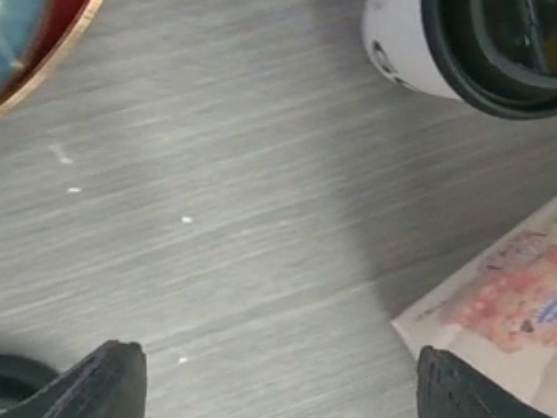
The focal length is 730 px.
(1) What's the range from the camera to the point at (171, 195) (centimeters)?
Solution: Maybe 36.4 cm.
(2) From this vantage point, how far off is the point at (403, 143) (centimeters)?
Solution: 38.9 cm.
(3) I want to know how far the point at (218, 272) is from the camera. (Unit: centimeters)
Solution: Around 37.5 cm.
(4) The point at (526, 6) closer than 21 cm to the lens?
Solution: No.
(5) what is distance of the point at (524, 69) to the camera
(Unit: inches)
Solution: It's about 10.4 in away.
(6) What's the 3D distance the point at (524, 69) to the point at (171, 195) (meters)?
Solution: My estimate is 0.179 m.
